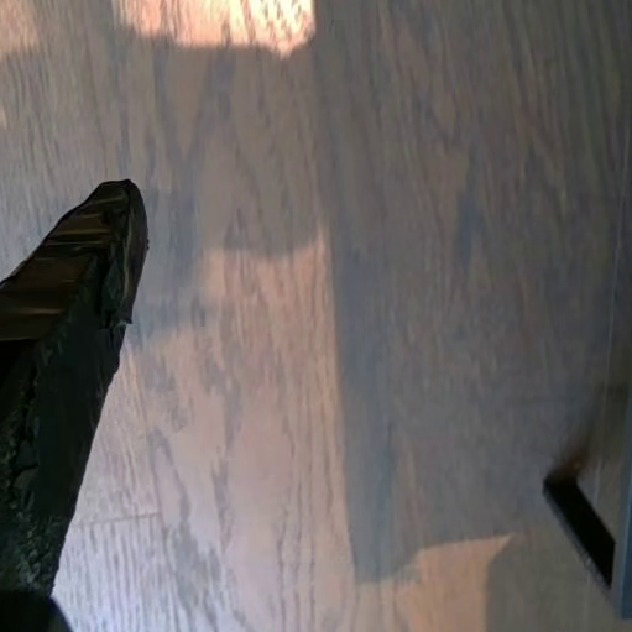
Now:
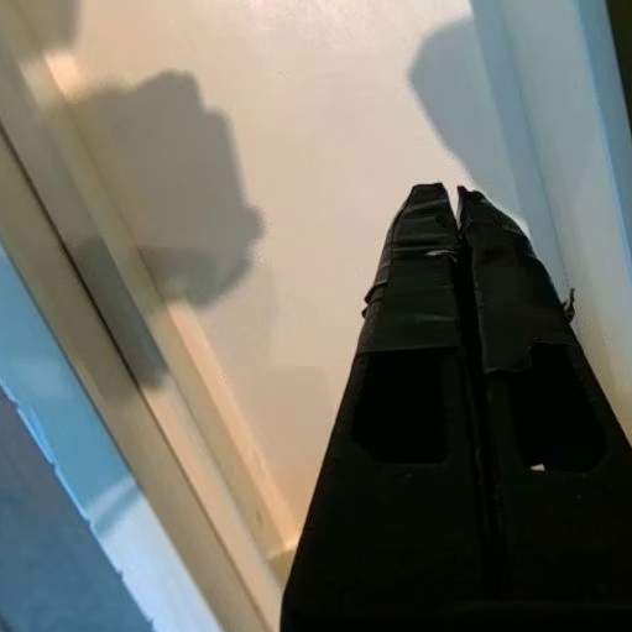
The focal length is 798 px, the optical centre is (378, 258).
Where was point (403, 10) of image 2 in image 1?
out of view
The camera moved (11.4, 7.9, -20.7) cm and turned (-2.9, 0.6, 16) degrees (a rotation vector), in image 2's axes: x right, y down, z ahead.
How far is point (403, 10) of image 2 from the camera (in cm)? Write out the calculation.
In image 1: out of view, so can't triangulate
Depth ≈ 33.5 cm
